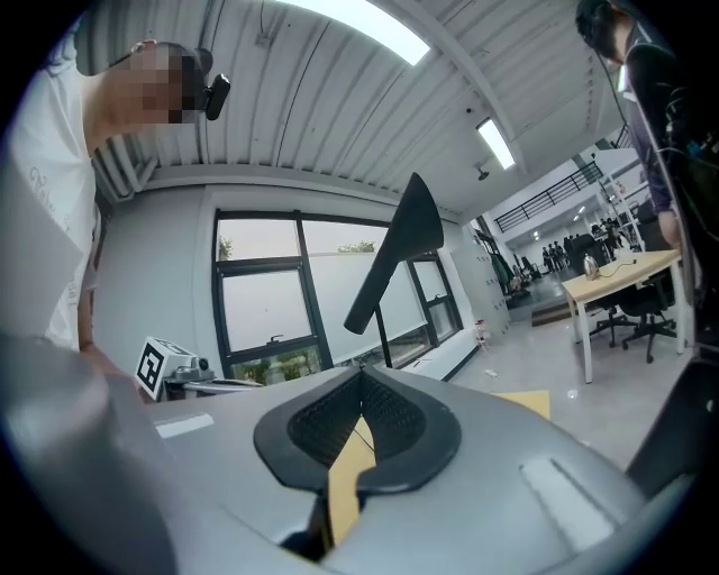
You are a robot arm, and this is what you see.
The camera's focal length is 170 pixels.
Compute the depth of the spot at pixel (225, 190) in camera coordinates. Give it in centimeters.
130.7
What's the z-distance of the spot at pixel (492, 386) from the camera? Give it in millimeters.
1416
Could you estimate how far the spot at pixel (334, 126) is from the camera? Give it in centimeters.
130.2
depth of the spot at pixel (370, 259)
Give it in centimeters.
239.5
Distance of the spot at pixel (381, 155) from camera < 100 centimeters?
No.
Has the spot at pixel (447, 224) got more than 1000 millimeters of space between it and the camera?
Yes.
